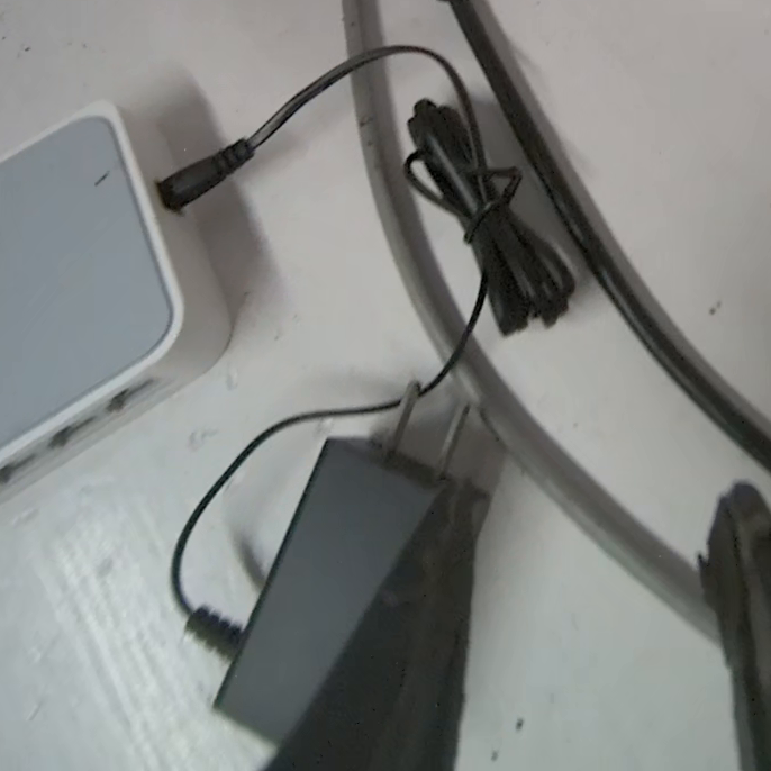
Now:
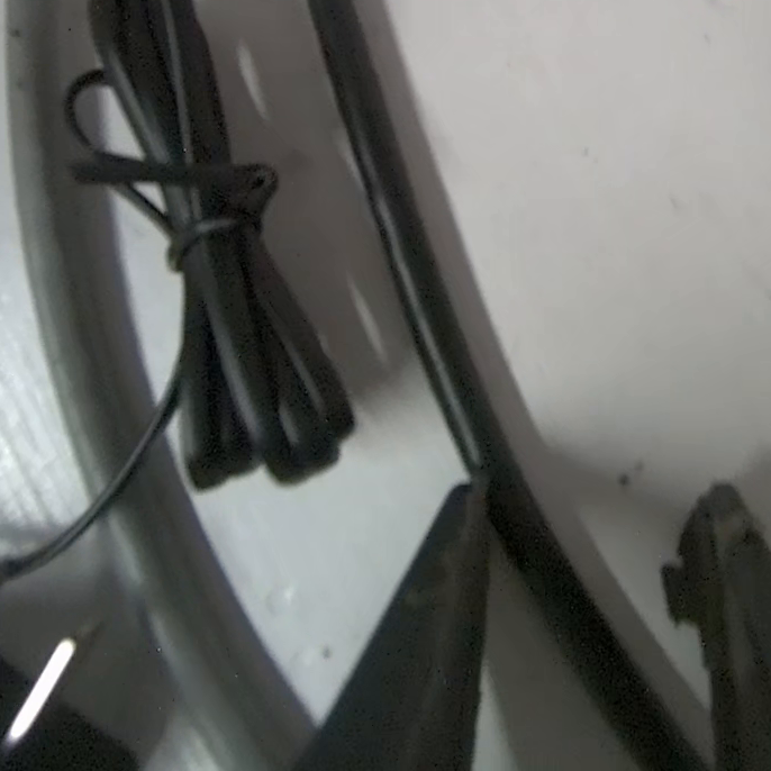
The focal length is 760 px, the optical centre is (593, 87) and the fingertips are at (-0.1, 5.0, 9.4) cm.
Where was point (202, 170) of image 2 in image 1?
[483, 180]
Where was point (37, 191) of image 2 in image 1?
[391, 216]
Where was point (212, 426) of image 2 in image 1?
[509, 298]
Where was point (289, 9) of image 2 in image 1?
[491, 110]
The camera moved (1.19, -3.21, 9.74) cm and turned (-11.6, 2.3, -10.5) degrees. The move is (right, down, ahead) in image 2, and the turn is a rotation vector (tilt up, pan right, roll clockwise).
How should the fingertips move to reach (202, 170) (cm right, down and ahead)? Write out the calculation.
In image 1: (483, 180)
Lens distortion: small
With the camera's turn undone = (483, 180) rotated by (11.6, -2.3, 10.5) degrees = (451, 2)
Shift in x = 451 - 202 = 249 px
Pixels from centre = 451 - 593 = -142 px
Depth = (focal length * move right - pixels from centre * move ahead) / shift = (760 * 1.19 - (-142) * 9.74) / 249 = (904.4 - (-1383.08)) / 249 = 2287.48 / 249 = 9.2 cm
Right of the camera = (x - centre x) * depth / focal length = (202 - 593) * 9.2 / 760 = -4.7 cm
Down from the camera = (y - centre y) * depth / focal length = (170 - 87) * 9.2 / 760 = 1.0 cm
From the fingertips = (right, down, depth) - fingertips = (-4.7, 1.0, 9.2) - (-0.1, 5.0, 9.4) = (-4.6, -4.0, -0.2) cm
Between the fingers? no
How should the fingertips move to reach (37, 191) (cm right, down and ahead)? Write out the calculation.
In image 1: (391, 216)
Lens distortion: small
With the camera's turn undone = (391, 216) rotated by (11.6, -2.3, 10.5) degrees = (354, 21)
Shift in x = 354 - 37 = 317 px
Pixels from centre = 354 - 593 = -239 px
Depth = (focal length * move right - pixels from centre * move ahead) / shift = (760 * 1.19 - (-239) * 9.74) / 317 = (904.4 - (-2327.86)) / 317 = 3232.26 / 317 = 10.2 cm
Right of the camera = (x - centre x) * depth / focal length = (37 - 593) * 10.2 / 760 = -7.5 cm
Down from the camera = (y - centre y) * depth / focal length = (191 - 87) * 10.2 / 760 = 1.4 cm
From the fingertips = (right, down, depth) - fingertips = (-7.5, 1.4, 10.2) - (-0.1, 5.0, 9.4) = (-7.4, -3.6, 0.8) cm
Between the fingers? no
